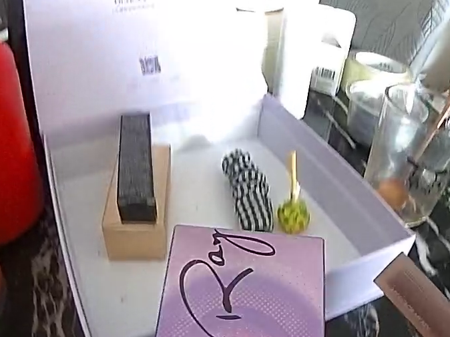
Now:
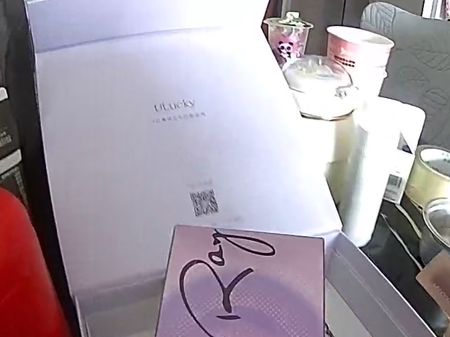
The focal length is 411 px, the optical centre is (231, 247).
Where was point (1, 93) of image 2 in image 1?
out of view
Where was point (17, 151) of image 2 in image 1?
[5, 29]
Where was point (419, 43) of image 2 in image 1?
out of view
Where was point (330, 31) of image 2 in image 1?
out of view
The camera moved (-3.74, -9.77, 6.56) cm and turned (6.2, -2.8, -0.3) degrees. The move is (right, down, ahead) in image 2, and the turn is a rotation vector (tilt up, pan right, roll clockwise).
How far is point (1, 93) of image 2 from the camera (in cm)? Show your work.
In image 1: out of view, so can't triangulate
Estimated depth ≈ 23.5 cm
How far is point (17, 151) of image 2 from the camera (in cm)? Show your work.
In image 1: (5, 29)
Lens distortion: too large to triangulate
Estimated depth ≈ 26.2 cm
